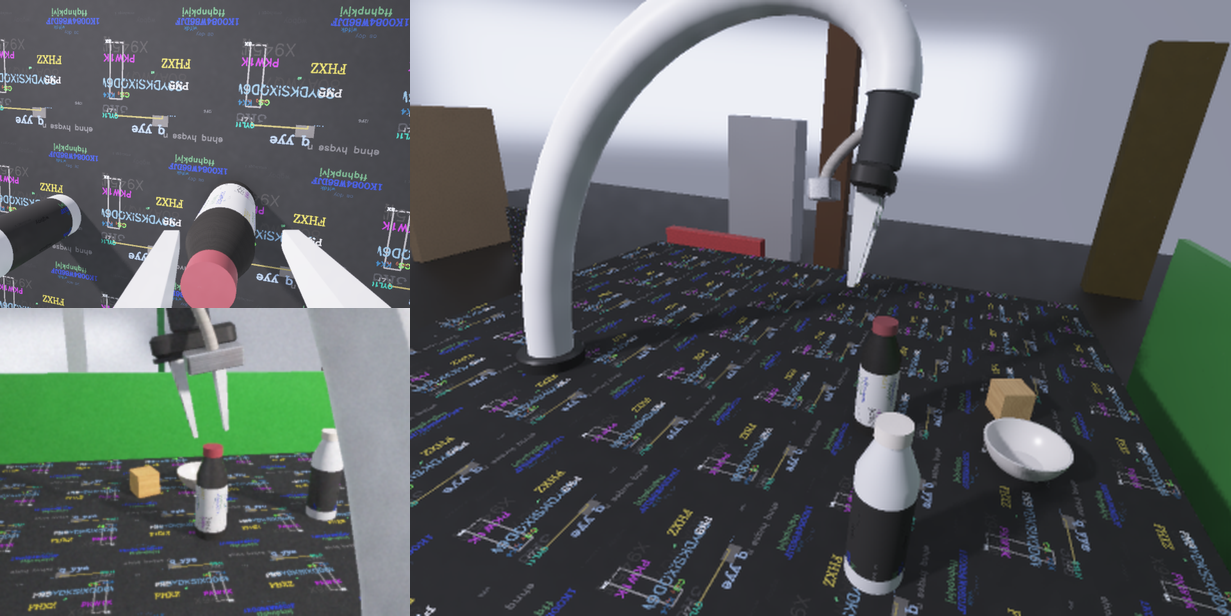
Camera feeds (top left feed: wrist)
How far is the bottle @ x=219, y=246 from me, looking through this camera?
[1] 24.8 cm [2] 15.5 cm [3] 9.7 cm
[2] 15.5 cm
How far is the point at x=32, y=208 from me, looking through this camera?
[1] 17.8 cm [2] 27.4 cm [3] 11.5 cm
[2] 27.4 cm
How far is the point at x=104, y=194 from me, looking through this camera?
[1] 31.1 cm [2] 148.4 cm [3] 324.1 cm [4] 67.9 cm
[1] 31.1 cm
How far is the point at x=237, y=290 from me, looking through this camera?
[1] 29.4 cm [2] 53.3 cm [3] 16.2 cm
[1] 29.4 cm
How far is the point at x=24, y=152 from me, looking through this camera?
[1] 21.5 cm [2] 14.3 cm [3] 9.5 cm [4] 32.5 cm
[4] 32.5 cm
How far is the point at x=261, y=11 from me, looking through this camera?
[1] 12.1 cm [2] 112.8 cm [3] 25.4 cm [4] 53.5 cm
[3] 25.4 cm
